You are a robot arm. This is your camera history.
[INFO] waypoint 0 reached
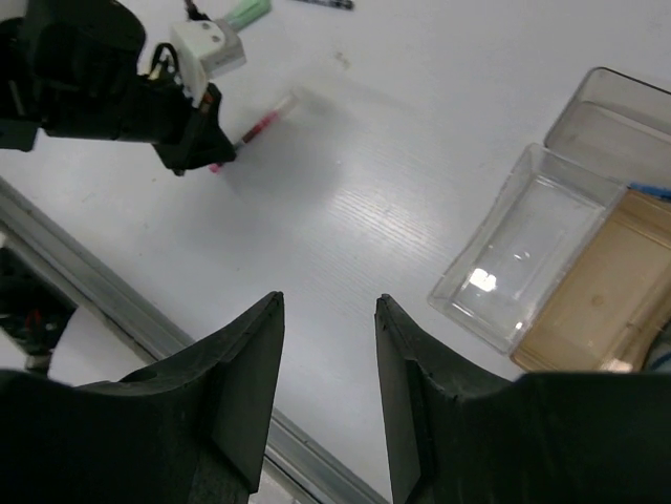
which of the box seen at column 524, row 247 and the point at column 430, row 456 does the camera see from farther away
box seen at column 524, row 247
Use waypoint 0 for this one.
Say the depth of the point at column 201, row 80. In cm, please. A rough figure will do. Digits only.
36
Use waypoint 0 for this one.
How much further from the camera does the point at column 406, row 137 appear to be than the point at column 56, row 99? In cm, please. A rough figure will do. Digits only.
12
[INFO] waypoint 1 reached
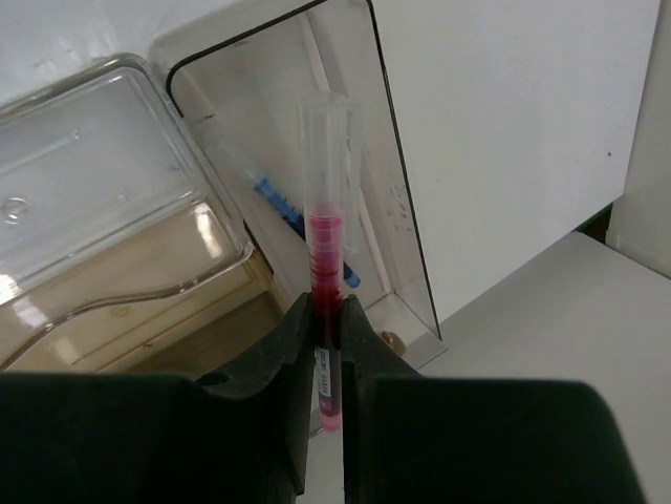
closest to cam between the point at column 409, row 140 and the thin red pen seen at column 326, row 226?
thin red pen seen at column 326, row 226
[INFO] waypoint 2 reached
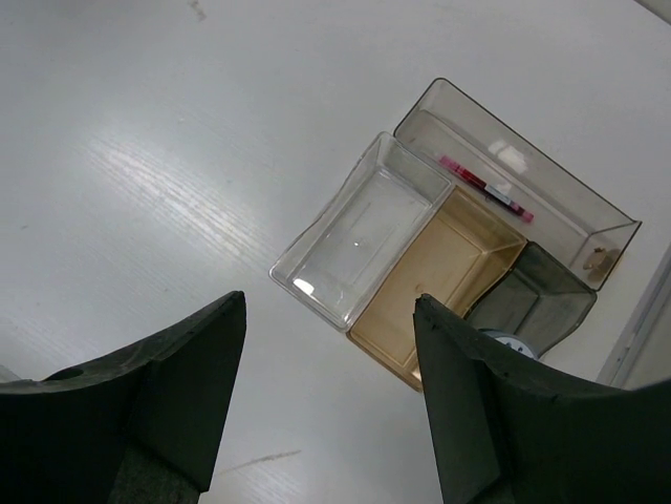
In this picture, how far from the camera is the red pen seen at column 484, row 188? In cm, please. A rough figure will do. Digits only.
42
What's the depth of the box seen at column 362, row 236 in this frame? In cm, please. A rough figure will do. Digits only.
41
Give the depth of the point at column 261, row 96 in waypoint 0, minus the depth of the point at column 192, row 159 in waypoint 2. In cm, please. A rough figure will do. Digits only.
11
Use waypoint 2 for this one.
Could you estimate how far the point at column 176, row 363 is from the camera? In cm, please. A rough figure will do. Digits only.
9
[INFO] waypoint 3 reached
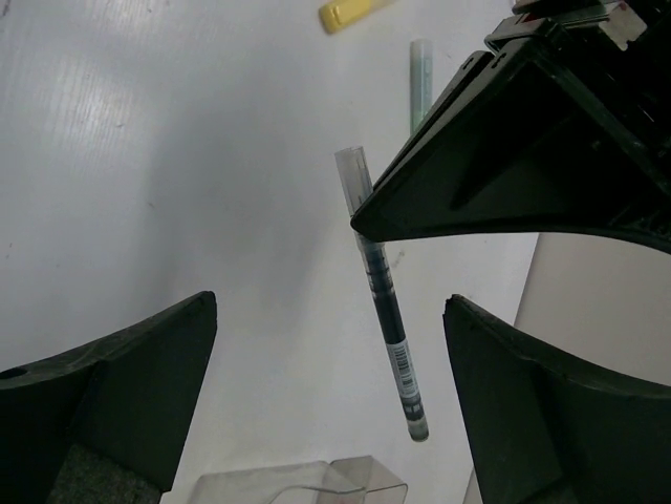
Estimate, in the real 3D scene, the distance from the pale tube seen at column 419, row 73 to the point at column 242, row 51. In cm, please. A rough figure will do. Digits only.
20
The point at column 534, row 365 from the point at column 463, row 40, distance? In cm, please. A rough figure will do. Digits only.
49
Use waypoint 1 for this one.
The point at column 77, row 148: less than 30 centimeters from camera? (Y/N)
Y
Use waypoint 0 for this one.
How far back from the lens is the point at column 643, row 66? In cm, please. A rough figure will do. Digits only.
37
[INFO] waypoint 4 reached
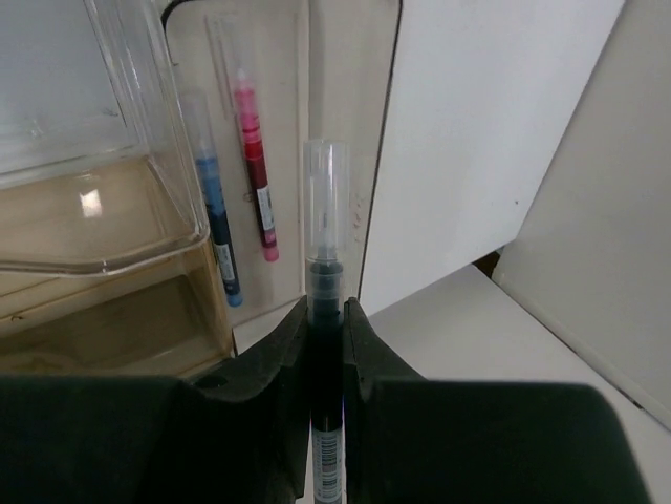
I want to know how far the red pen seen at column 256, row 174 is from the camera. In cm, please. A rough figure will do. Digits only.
21
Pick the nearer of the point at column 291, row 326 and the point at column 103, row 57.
point at column 291, row 326
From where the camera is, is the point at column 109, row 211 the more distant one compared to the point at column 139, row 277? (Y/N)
N
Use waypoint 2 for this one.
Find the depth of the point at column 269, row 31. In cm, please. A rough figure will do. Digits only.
43
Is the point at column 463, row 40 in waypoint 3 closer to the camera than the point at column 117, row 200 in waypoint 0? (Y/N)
Y
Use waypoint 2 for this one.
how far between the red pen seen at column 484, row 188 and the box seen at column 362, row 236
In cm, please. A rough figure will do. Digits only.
14
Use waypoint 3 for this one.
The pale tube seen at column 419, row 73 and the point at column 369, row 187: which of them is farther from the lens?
pale tube seen at column 419, row 73
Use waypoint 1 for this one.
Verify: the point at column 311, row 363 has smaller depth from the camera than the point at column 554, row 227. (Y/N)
Y
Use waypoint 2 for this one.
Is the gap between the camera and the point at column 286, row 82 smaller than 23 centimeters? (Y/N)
N
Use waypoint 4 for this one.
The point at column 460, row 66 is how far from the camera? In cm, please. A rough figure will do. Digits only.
25
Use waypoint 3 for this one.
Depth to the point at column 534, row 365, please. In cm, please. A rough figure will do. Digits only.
8
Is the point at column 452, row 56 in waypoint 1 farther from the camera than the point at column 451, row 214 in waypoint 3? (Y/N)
Y
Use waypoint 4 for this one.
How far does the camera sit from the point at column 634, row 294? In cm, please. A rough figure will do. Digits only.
37
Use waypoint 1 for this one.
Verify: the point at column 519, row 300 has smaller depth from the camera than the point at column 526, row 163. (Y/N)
N
